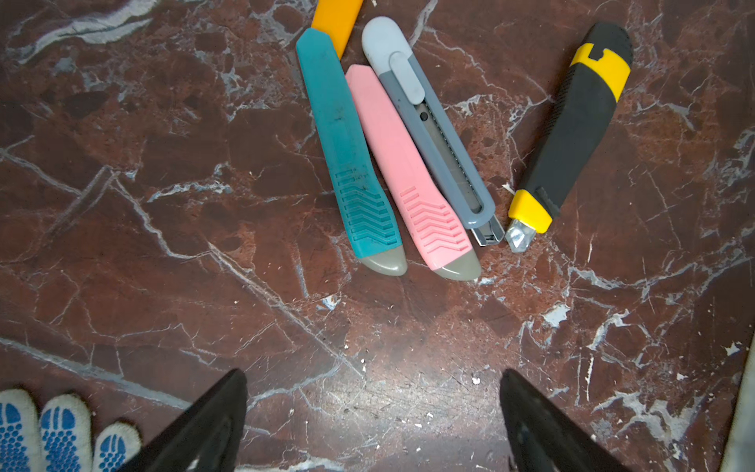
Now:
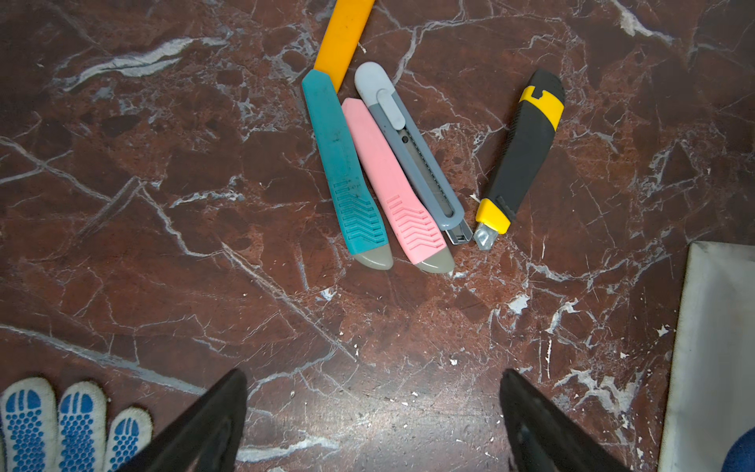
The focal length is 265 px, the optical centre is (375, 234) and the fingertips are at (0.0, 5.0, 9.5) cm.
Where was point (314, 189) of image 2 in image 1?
[314, 179]
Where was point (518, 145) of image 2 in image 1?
[566, 122]
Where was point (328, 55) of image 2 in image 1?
[329, 10]
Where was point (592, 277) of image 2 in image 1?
[648, 284]
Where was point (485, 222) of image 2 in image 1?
[520, 219]
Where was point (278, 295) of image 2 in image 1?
[274, 302]
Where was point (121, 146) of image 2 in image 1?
[88, 129]
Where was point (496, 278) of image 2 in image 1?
[531, 285]
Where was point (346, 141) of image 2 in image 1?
[351, 120]
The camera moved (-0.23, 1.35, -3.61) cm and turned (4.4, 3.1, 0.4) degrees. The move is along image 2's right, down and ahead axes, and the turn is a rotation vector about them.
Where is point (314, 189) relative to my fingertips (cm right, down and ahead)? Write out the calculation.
In image 1: (314, 179)
Lens distortion: small
Corrected for the turn = (314, 179) rotated by (-4.4, -3.1, -0.4) degrees = (299, 200)
Parallax in x = 299 − 314 = -15 px
Pixels from centre = 299 − 375 = -76 px
Depth = (focal length × move right − pixels from centre × move ahead) ÷ parallax = (265 × (-0.23) − (-76) × (-3.61)) ÷ (-15) = (-60.95 − 274.36) ÷ (-15) = -335.31 ÷ (-15) = 22.4 cm
Right of the camera ≈ -5.2 cm
Down from the camera ≈ -3.5 cm
Offset = (right, down, depth) − fingertips = (-5.2, -3.5, 22.4) − (0.0, 5.0, 9.5) = (-5.2, -8.5, 12.9) cm
Between the fingers? no
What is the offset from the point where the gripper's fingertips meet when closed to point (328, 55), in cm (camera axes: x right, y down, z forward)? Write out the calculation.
In image 1: (329, 10)
Lens distortion: small, but non-square pixels can throw off triangulation
Depth by eye ≈ 22.0 cm
Right of the camera ≈ -3.9 cm
Down from the camera ≈ -14.0 cm
Offset = (right, down, depth) − fingertips = (-3.9, -14.0, 22.0) − (0.0, 5.0, 9.5) = (-3.9, -19.0, 12.5) cm
Between the fingers? no
